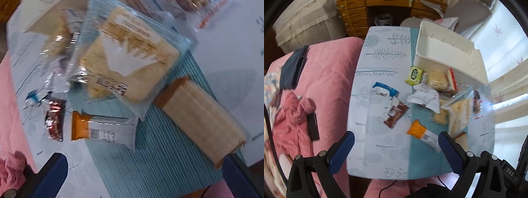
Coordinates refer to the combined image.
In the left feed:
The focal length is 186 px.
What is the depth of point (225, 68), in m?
0.229
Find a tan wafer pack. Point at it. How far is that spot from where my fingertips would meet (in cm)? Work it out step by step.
Where the fingertips would meet: pixel (147, 151), depth ≈ 12.9 cm
Tan wafer pack: pixel (202, 119), depth ≈ 22.8 cm
Ahead = object depth - fingertip depth = 22.8 - 12.9 = 9.9 cm
Right of the fingertips ≈ 7.1 cm
Down from the fingertips ≈ -1.2 cm
Straight-line distance = sqrt(ahead^2 + right^2 + down^2) = sqrt(9.9^2 + 7.1^2 + (-1.2)^2) = 12.2 cm
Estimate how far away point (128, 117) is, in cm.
28.1
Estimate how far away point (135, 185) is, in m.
0.274
